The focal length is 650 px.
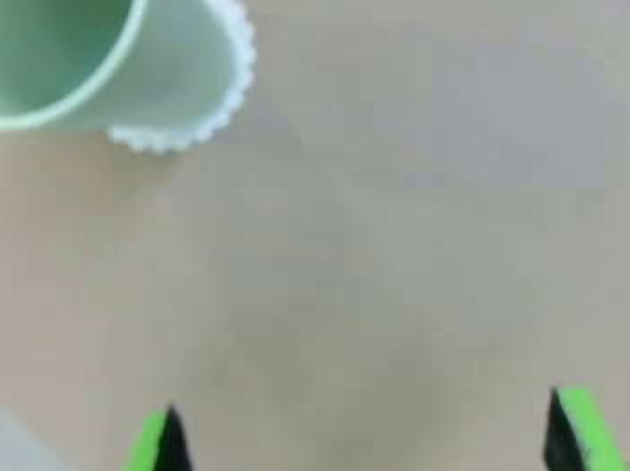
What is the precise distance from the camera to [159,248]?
342 mm

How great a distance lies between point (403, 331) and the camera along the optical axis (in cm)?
33.5

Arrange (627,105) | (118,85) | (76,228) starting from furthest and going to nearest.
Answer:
(76,228) → (627,105) → (118,85)

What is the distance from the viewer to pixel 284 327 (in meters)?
0.340

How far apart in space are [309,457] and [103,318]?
0.135 m

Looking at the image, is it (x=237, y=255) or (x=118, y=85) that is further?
(x=237, y=255)

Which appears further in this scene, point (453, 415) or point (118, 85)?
point (453, 415)

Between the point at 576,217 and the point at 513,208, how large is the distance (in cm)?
3.4

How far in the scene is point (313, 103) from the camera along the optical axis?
328mm

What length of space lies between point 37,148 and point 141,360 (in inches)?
5.14

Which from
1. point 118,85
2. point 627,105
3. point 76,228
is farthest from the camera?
point 76,228

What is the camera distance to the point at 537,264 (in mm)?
325

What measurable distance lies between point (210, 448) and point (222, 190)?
0.142m

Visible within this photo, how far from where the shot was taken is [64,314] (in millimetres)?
351

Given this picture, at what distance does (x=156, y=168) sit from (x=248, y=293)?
0.266 feet

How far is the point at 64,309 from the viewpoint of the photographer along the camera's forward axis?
0.351m

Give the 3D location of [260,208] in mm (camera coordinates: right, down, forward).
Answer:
(-28, -14, 335)

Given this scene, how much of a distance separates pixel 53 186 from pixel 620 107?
1.009 feet

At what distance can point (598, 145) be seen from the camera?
0.317 m

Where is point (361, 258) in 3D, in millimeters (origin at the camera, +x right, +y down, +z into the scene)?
(24, 12, 333)

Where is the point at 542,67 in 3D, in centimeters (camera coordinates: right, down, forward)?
(11.6, -8.5, 31.6)

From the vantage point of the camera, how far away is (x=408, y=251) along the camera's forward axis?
1.085 ft

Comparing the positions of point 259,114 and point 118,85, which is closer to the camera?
point 118,85
